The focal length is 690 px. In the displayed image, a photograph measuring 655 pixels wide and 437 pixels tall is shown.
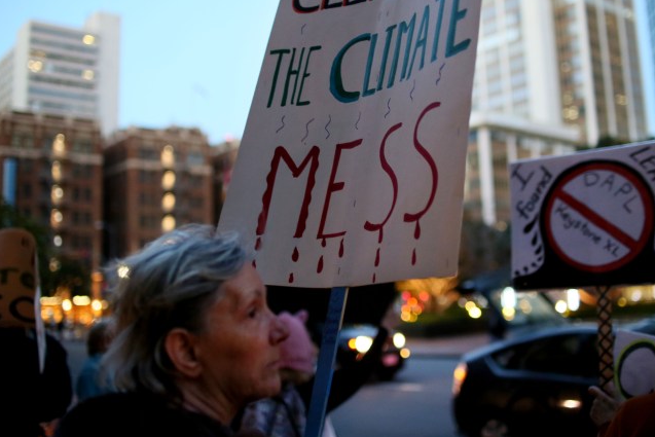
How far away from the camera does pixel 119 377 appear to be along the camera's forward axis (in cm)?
144

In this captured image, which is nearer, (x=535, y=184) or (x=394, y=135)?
(x=394, y=135)

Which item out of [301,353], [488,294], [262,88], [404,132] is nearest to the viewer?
[404,132]

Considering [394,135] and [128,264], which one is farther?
[394,135]

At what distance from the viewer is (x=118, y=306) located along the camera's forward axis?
5.09 ft

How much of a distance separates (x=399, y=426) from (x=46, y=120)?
65905mm

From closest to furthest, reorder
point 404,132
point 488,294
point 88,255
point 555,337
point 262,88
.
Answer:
1. point 404,132
2. point 262,88
3. point 555,337
4. point 488,294
5. point 88,255

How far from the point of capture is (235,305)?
5.00 ft

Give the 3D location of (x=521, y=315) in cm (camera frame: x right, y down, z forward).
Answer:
(588, 292, 2096)

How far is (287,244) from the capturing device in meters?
2.10

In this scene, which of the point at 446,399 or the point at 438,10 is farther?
the point at 446,399

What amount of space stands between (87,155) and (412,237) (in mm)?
78500

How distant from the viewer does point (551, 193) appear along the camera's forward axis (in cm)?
324

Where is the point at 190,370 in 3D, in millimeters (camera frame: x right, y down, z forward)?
(-283, 315, 1461)

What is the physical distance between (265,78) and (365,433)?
8785mm

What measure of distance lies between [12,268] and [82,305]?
7311 cm

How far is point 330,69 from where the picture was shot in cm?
221

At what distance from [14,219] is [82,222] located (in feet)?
212

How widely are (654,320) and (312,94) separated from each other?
5082 mm

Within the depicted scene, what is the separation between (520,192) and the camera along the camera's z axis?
335 centimetres

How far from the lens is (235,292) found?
5.01ft

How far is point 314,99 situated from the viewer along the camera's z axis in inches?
86.9

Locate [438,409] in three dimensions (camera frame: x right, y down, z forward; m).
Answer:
(1.93, 3.31, 12.16)
